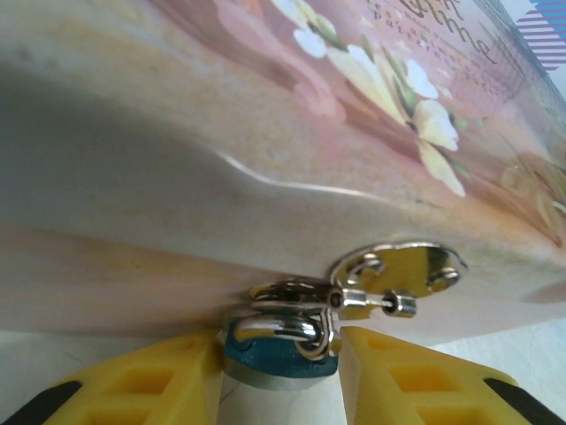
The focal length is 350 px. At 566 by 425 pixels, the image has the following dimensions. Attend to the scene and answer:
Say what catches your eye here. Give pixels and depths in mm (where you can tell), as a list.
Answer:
- hasp [398,270]
- padlock [279,365]: 78 mm

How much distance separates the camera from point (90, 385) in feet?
0.20

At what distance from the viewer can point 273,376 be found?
78mm

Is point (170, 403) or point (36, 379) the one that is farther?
point (36, 379)

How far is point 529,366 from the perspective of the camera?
0.19m

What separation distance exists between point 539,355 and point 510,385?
0.19m

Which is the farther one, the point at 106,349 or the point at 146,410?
the point at 106,349

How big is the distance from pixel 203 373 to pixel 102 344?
3.5cm

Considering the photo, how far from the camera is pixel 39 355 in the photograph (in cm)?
8.2

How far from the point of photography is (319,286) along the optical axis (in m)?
0.07

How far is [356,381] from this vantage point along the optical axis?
7.6cm

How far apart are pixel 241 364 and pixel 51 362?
0.152ft

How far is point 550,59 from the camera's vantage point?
47.9cm

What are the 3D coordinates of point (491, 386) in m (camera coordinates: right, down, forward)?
(0.038, 0.031, 0.061)

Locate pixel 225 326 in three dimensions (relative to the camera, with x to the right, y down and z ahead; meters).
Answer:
(-0.014, 0.030, 0.092)

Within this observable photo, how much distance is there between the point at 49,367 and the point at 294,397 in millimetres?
70

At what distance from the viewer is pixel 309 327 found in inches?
2.83
